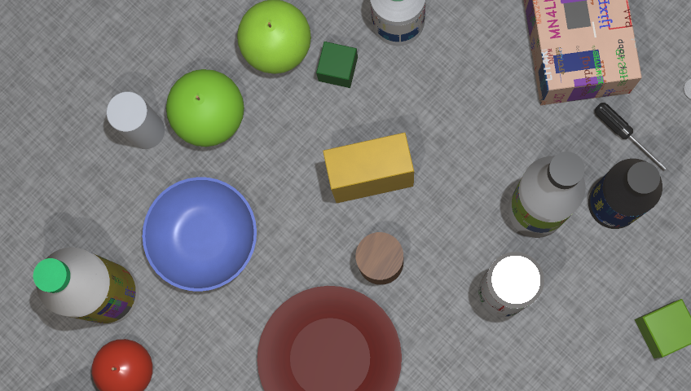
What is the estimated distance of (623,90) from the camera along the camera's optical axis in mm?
1211

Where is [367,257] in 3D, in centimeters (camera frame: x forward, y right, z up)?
(115.5, 2.3, -6.3)

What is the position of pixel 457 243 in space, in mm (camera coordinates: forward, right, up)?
(1211, 118, -50)

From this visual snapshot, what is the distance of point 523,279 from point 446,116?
24.0 centimetres

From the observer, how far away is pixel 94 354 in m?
1.211

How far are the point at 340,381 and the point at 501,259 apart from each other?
233mm

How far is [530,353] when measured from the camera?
1.188 metres

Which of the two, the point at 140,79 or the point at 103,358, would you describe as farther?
the point at 140,79

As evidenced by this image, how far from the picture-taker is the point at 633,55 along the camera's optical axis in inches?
46.00

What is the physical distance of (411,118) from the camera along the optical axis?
123.5 centimetres

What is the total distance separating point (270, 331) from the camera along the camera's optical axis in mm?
1191

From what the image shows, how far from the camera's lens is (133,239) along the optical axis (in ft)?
4.034

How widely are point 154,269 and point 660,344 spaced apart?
0.518 metres

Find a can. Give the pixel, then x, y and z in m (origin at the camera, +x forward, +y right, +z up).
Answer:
(511, 284), at (1.067, 0.154, -0.083)

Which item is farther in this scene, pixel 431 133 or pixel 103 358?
pixel 431 133

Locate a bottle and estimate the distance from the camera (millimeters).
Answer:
(85,286), 1056 millimeters

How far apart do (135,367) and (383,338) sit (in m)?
0.253

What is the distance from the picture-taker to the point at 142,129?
117.0 centimetres
